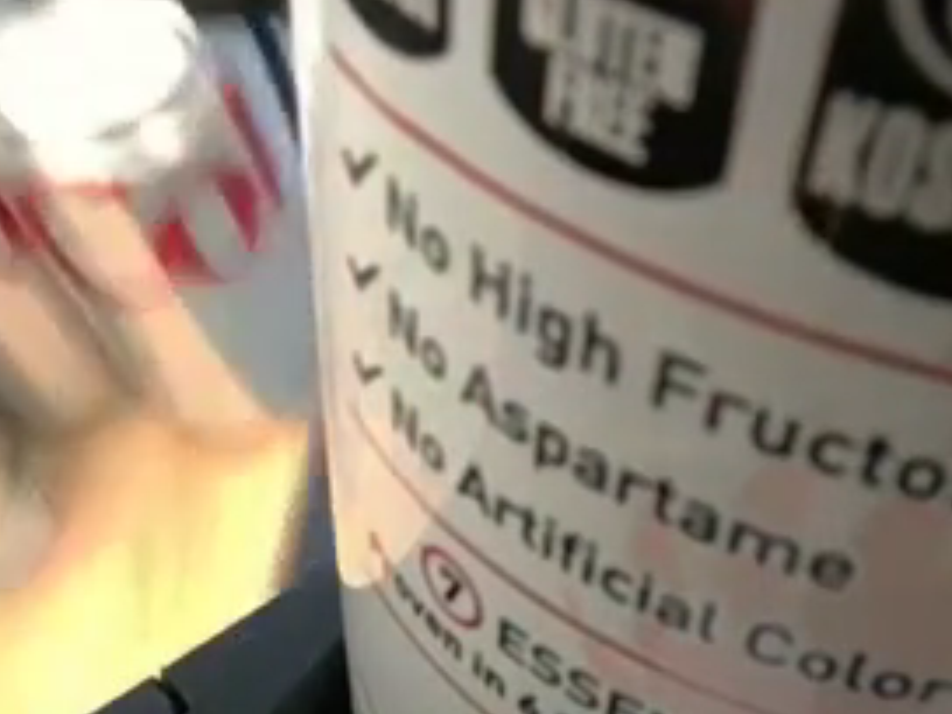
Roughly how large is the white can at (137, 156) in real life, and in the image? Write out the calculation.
Actual size: about 13.8 cm
Edges: (36, 0), (306, 417)
Size in the image = sqrt((306 - 36)^2 + (417 - 0)^2) = 497 px
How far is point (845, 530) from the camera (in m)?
0.045
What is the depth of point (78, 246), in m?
0.297
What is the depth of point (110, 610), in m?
0.320
